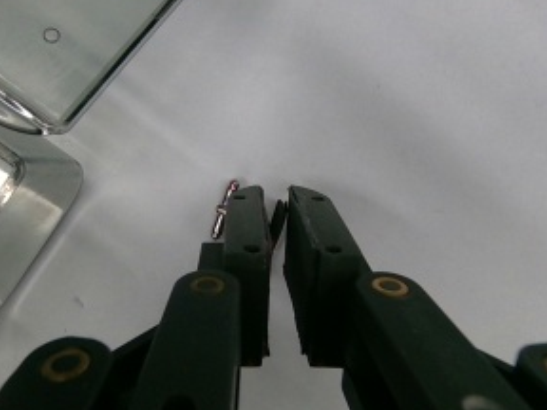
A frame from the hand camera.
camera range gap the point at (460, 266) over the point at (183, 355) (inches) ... 2.9
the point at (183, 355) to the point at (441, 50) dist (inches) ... 4.3
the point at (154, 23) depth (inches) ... 4.3
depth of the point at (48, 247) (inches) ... 4.4
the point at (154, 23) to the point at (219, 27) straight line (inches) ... 0.7
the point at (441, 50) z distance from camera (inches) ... 4.7
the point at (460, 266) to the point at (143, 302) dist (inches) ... 3.7
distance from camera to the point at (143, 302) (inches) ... 4.6
